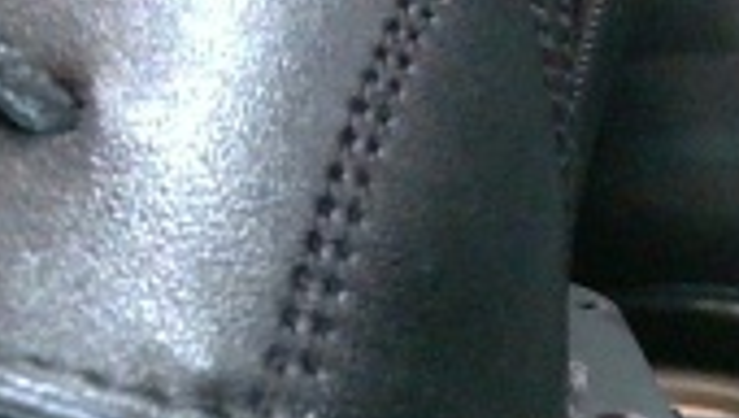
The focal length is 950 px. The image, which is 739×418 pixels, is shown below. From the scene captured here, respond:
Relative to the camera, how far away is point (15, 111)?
6.4 cm

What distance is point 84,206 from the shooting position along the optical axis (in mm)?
62

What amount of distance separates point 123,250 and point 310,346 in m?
0.01

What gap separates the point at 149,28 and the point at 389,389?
0.03m

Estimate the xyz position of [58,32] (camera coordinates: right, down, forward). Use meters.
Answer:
(-0.021, -0.012, 0.067)

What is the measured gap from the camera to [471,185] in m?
0.07

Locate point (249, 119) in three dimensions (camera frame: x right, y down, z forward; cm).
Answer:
(-0.8, -0.6, 6.7)

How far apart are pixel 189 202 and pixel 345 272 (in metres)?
0.01

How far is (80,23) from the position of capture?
68mm

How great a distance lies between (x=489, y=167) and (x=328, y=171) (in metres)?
0.01

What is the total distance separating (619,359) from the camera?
9.3 cm

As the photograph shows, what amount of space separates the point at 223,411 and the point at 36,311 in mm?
13

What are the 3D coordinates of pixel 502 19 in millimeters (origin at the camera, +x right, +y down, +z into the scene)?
(11, -16, 82)

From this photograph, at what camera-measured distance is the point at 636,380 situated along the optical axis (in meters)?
0.09

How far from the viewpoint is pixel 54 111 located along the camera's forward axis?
0.209 feet

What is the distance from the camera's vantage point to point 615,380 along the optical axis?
0.09 m

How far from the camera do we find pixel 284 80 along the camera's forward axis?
6.9 cm
